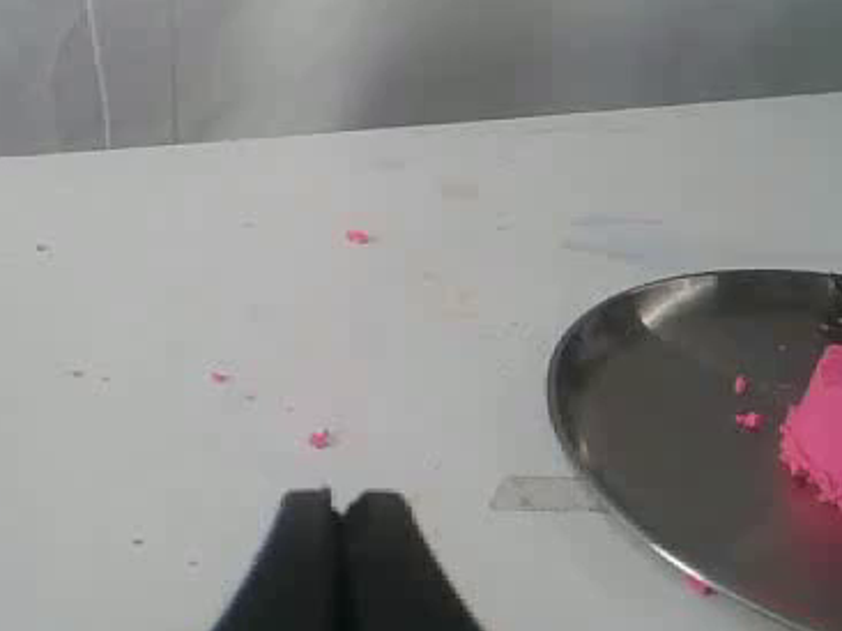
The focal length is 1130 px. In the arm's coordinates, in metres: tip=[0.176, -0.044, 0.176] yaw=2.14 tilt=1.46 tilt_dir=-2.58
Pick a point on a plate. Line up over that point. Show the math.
Plate: pixel (677, 464)
Spot straight below the gripper: below the image
Error right in the image ≈ 0.136 m
Error up in the image ≈ 0.246 m
Image right, in the arm's axes = (cos(yaw), sin(yaw)) = (cos(2.14), sin(2.14)) = (-0.539, 0.842)
Image up, in the arm's axes = (-sin(yaw), cos(yaw)) = (-0.842, -0.539)
Move = error right × image right + error up × image up = 0.136 × (-0.539, 0.842) + 0.246 × (-0.842, -0.539) = (-0.280, -0.018) m
Goal = tip + move = (0.176, -0.044) + (-0.280, -0.018) = (-0.104, -0.062) m
Length of the move = √((-0.280)² + (-0.018)²) = 0.281 m
Lined up before moving (within 0.02 m)? 0.281 ≥ 0.02, so no
